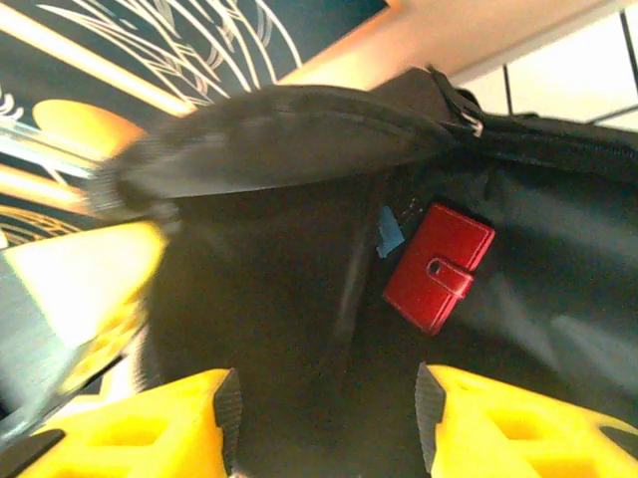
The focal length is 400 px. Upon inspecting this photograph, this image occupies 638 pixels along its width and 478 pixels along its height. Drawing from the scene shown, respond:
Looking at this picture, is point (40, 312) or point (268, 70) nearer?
point (40, 312)

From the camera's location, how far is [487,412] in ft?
0.224

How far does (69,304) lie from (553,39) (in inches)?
18.30

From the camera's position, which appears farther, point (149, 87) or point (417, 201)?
point (149, 87)

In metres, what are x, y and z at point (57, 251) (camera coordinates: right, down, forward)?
(-0.079, 0.002, 0.118)

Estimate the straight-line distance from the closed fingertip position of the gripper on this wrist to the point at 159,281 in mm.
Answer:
79

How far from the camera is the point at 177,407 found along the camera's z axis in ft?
0.231

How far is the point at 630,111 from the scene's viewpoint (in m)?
0.325

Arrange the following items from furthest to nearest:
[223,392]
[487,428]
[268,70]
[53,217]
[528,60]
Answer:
[53,217], [268,70], [528,60], [223,392], [487,428]

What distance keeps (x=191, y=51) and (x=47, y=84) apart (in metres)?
0.232

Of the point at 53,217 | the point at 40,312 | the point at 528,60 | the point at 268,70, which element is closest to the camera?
the point at 40,312

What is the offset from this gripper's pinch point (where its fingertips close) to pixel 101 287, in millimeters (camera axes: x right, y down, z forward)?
(-70, -21, 29)

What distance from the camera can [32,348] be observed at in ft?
0.384

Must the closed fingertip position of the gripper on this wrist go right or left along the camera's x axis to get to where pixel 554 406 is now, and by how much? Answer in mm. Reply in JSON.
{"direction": "right", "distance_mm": 40}

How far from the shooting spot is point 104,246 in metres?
0.125

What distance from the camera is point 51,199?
67.7 centimetres

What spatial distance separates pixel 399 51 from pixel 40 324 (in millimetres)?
447

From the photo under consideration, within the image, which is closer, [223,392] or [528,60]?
[223,392]

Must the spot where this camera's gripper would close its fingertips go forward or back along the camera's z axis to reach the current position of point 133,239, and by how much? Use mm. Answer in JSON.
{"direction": "forward", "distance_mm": 37}

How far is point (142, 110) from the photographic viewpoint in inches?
22.89

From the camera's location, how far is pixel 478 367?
0.892ft

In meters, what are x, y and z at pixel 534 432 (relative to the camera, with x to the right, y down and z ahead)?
(0.039, 0.034, 0.070)

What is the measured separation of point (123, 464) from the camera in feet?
0.187

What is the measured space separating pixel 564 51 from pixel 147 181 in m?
0.420

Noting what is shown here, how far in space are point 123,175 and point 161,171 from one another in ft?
0.036

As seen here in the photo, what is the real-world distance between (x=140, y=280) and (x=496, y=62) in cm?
44.1

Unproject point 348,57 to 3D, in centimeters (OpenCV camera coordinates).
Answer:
(3.5, -21.8, 46.0)
